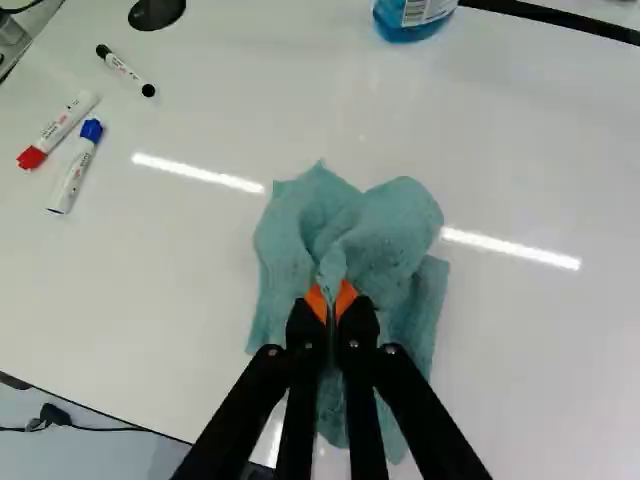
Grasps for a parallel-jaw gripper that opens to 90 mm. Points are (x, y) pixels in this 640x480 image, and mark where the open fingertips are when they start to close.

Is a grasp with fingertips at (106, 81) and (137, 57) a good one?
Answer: Yes

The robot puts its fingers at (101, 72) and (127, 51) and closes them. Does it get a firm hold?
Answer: Yes

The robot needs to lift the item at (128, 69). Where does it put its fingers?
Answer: [[117, 81], [138, 65]]

